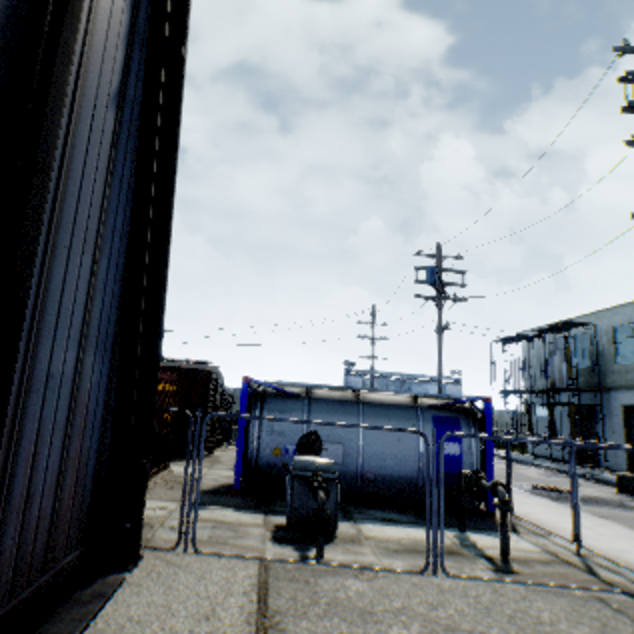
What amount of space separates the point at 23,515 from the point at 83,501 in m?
1.71

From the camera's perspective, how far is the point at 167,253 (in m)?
7.88

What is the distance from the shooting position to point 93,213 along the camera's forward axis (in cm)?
573

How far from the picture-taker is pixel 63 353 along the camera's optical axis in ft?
17.7

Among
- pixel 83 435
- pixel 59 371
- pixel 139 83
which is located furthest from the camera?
pixel 139 83

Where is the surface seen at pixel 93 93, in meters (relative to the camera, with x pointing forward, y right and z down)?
(5.27, -2.01, -1.99)

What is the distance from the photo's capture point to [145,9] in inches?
266

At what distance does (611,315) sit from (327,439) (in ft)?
106

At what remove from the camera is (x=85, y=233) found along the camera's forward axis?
5.57 meters

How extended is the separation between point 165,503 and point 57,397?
10.9 meters

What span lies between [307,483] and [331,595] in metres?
6.24

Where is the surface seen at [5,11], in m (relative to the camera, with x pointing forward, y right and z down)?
(3.38, -1.86, -1.81)

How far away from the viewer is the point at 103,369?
6785mm

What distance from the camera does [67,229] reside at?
507cm

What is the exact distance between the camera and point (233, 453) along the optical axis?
103ft

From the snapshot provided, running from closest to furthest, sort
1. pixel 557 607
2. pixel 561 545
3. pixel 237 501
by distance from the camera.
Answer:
pixel 557 607 → pixel 561 545 → pixel 237 501

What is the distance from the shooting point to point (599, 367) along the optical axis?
44812mm

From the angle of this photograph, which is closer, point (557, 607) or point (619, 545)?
point (557, 607)

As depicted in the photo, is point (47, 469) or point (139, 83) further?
point (139, 83)

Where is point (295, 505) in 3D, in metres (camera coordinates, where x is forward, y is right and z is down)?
(13.77, -0.54, 3.58)

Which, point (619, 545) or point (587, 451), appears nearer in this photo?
point (619, 545)

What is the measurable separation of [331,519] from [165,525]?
3.27m

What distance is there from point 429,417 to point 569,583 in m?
7.24
